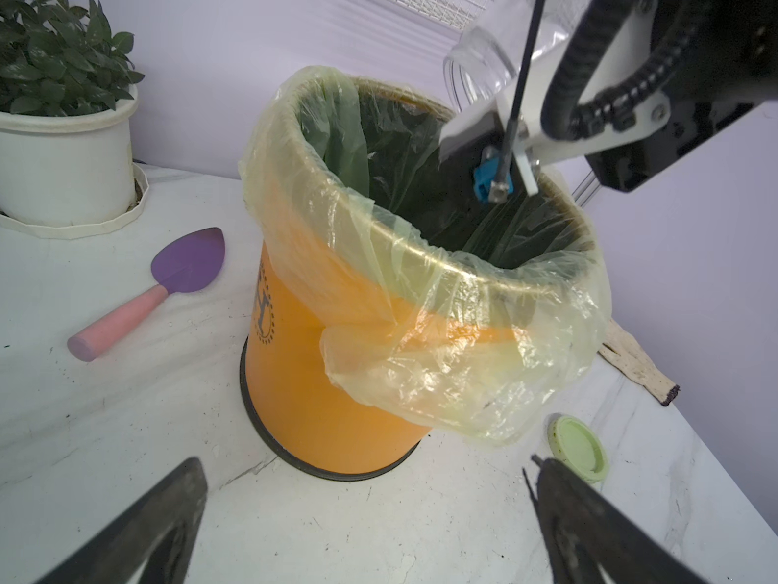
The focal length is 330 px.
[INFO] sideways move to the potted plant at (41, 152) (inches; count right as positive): -12.3
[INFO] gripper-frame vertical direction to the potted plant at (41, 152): up
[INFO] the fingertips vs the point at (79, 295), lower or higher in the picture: lower
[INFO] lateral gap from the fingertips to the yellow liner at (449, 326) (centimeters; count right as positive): +3.2
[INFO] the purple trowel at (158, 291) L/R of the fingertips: left
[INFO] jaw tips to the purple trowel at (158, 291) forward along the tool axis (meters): 0.263
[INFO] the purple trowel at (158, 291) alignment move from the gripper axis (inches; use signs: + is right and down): [-9.5, +3.0]
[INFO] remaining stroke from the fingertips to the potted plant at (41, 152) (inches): 10.5
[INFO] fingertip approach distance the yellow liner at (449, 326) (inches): 2.4
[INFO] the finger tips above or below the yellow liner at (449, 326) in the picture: below
